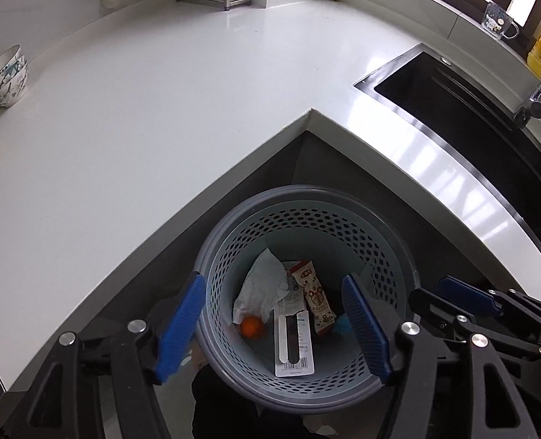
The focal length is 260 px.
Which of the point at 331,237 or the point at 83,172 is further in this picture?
the point at 331,237

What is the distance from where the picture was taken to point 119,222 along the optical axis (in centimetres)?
19.8

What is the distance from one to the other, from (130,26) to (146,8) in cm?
14.7

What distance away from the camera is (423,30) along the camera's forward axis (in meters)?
0.48

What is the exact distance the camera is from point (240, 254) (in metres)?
0.36

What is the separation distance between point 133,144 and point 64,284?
0.525 feet

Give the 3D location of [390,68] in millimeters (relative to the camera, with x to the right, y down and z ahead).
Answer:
(215, -270, 364)

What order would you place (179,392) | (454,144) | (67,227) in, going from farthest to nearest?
(179,392)
(454,144)
(67,227)

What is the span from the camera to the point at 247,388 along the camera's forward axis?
0.21m

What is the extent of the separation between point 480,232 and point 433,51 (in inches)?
21.87

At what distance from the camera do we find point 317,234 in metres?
0.39

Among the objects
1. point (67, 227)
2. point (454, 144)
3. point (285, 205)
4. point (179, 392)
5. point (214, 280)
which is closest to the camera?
point (67, 227)

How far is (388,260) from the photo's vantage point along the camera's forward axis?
12.29 inches

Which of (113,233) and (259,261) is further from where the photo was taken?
(259,261)

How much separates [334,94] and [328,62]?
94mm

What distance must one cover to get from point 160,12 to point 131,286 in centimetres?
64.4

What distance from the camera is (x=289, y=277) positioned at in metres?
0.41

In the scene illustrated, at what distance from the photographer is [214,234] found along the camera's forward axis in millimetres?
272

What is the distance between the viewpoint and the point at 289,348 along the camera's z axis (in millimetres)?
331

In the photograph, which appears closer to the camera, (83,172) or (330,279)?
(83,172)

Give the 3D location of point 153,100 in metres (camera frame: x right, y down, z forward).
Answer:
(-0.148, -0.147, 0.272)

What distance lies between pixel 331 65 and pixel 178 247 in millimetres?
340

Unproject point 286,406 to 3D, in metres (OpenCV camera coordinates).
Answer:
(0.014, 0.182, 0.200)
